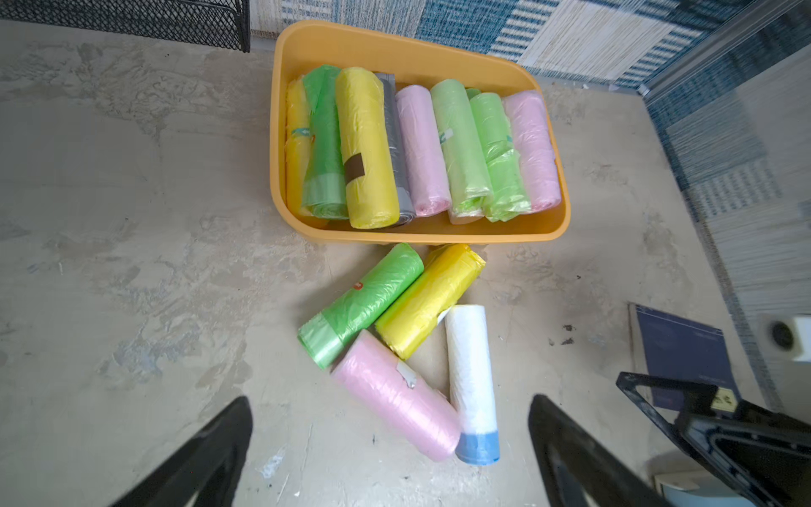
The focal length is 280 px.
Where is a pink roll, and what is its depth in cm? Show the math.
Position in the image: (370, 372)
Endpoints: (347, 352), (456, 444)
Span in pixels = √((456 - 347)² + (444 - 352)²) = 143 px
Physical span ≈ 12.9 cm
Distance = focal length × physical span / span in pixels = 280 × 12.9 / 143 = 25.3 cm
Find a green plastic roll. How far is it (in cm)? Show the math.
Position in the image: (330, 330)
Endpoints: (307, 353), (418, 255)
Span in pixels = √((418 - 307)² + (353 - 255)²) = 148 px
Physical span ≈ 14.3 cm
Distance = focal length × physical span / span in pixels = 280 × 14.3 / 148 = 27.1 cm
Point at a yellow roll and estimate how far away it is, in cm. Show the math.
Position in the image: (404, 326)
Endpoints: (412, 283), (444, 310)
Span in pixels = √((444 - 412)² + (310 - 283)²) = 42 px
Physical span ≈ 4.3 cm
Distance = focal length × physical span / span in pixels = 280 × 4.3 / 42 = 28.7 cm
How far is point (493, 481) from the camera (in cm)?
31.0
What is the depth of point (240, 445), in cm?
8.6
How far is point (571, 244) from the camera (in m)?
0.429
